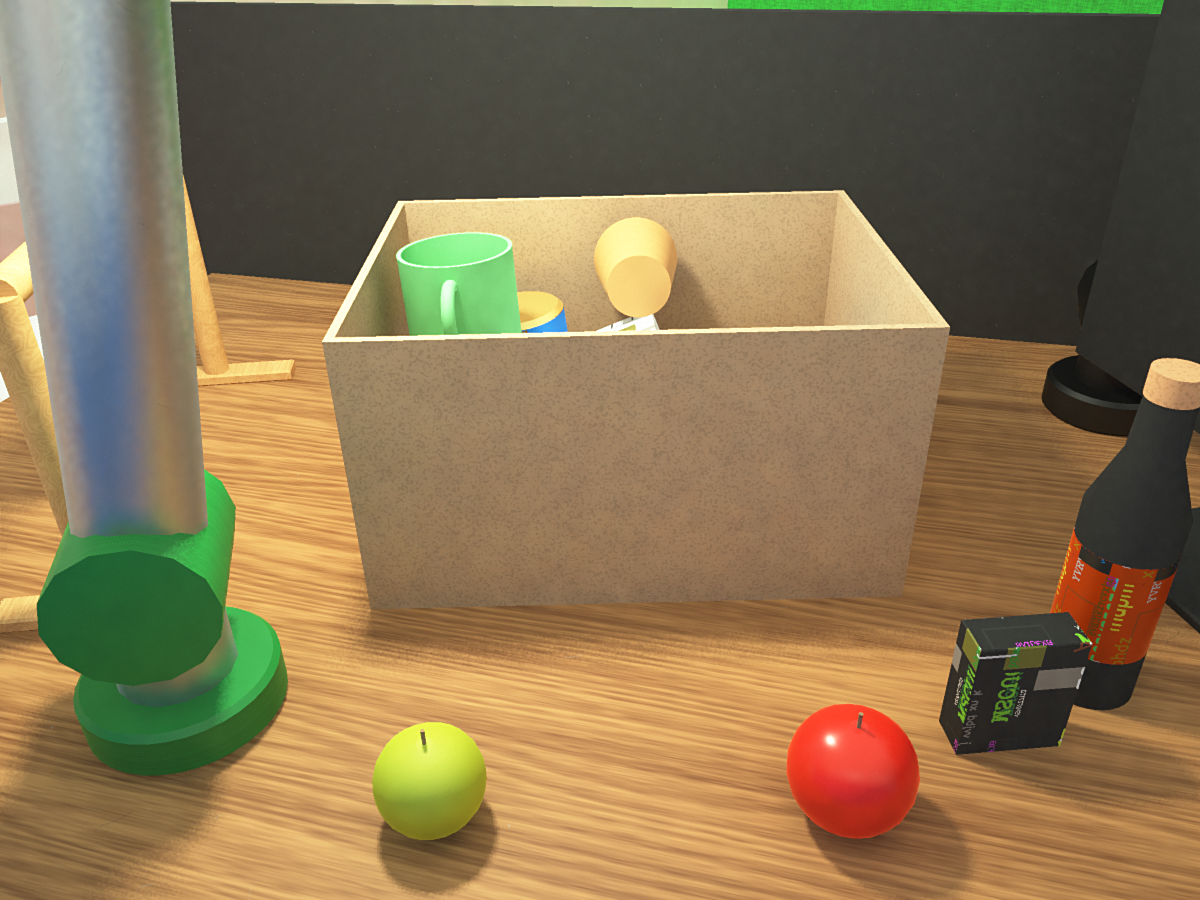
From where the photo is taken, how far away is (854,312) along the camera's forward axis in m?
0.83

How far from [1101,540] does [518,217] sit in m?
0.55

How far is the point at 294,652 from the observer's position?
700 mm

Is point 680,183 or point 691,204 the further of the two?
point 680,183

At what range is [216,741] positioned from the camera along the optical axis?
23.85 inches

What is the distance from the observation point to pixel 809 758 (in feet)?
1.77

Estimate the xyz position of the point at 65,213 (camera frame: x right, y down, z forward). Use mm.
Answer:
(-248, -110, 457)

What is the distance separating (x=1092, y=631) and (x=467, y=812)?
0.40 meters

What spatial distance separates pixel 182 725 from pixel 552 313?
0.43 m

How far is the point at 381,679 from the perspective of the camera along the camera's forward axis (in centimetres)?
67.5

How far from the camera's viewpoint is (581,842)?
56.0cm

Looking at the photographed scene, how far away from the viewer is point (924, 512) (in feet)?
2.73

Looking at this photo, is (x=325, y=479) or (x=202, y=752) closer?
(x=202, y=752)

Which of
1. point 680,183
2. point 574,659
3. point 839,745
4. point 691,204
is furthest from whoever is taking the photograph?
point 680,183

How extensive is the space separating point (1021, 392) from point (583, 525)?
21.85 inches

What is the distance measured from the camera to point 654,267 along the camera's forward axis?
2.623ft

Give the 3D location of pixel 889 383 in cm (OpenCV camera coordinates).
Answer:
(19.0, -4.4, 64.6)
